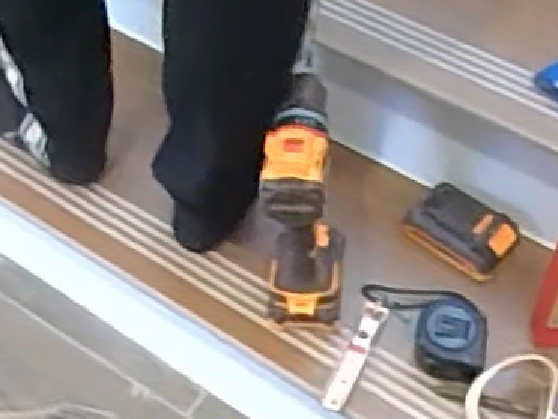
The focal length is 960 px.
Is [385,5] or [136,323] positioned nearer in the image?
[385,5]

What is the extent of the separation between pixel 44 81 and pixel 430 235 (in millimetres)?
443

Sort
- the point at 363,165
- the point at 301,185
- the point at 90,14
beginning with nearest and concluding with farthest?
the point at 301,185 < the point at 90,14 < the point at 363,165

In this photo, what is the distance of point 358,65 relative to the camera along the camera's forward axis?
3.310 ft

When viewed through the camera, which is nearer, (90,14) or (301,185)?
(301,185)

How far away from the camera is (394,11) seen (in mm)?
1063

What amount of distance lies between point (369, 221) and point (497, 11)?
0.277 m

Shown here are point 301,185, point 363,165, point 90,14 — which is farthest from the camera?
point 363,165

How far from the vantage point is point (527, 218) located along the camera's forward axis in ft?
3.446

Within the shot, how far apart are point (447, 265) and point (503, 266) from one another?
0.061m

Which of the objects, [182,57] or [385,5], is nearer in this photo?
[182,57]

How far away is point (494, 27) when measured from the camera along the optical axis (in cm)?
103.1

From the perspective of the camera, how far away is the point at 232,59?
0.827 metres

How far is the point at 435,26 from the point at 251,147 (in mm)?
304

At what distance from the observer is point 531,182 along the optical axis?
3.305ft

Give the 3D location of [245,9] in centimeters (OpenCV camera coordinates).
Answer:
(-2.7, -16.3, 78.7)

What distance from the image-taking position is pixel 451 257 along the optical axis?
3.387 ft

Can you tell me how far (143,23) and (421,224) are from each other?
0.461m

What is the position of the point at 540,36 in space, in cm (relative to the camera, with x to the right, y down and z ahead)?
(27.9, -18.5, 100.1)

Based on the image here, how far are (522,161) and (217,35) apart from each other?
0.366 m

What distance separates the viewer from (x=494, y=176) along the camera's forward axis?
1037 millimetres

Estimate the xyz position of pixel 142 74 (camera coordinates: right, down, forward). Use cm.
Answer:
(-17.5, -17.5, 125.6)

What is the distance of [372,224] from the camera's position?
1.084 m
